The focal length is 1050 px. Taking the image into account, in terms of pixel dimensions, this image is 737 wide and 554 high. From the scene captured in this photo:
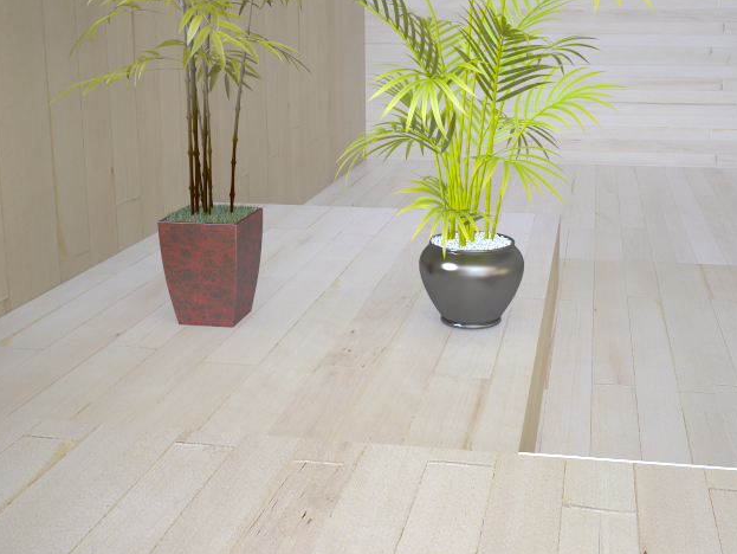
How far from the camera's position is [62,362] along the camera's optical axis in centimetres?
237

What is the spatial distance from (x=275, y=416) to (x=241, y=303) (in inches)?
24.0

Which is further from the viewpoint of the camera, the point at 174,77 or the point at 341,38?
the point at 341,38

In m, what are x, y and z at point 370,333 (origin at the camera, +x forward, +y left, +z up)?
(2.54, -0.01, -0.13)

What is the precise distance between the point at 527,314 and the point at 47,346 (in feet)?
3.82

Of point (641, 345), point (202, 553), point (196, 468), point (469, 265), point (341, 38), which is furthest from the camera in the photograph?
point (341, 38)

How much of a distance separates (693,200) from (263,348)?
11.7ft

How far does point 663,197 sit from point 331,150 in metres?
1.85

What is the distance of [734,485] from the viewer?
5.74ft

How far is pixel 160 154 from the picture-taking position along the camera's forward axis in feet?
11.9

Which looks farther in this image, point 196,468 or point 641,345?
point 641,345

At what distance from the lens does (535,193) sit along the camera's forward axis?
5.61 metres

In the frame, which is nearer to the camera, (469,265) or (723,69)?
(469,265)

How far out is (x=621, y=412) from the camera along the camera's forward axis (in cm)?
272

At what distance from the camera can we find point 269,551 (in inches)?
62.3

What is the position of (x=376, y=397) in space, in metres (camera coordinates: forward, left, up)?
(2.15, -0.02, -0.24)

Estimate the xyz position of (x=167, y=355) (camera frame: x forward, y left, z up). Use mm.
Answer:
(2408, 454, -176)

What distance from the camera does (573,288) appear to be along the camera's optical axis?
3.84 metres

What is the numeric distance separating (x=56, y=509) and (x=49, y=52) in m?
1.54

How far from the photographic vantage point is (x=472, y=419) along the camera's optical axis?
203 centimetres

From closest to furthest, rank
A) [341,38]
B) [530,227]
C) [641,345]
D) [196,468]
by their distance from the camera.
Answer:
[196,468]
[641,345]
[530,227]
[341,38]

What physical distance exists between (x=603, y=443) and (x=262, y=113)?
8.61 feet

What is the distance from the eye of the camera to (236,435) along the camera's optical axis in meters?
1.98
